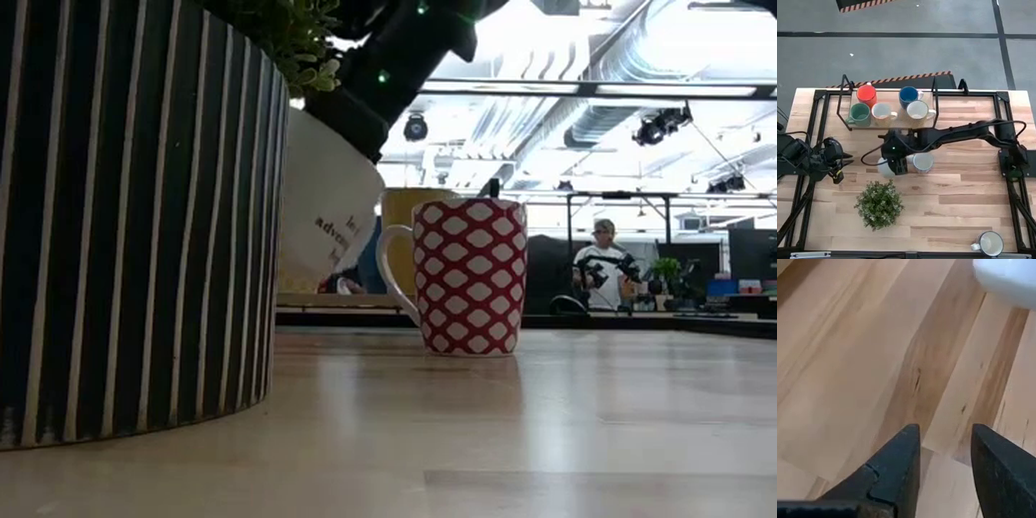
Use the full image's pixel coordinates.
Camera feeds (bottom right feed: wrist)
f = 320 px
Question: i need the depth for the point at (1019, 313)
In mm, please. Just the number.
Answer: 296

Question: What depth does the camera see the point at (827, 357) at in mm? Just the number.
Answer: 269

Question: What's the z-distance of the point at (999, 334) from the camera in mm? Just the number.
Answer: 284

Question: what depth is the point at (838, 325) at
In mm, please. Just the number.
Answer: 286

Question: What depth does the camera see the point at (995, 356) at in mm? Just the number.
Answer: 272

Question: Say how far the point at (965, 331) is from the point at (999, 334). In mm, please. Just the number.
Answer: 31

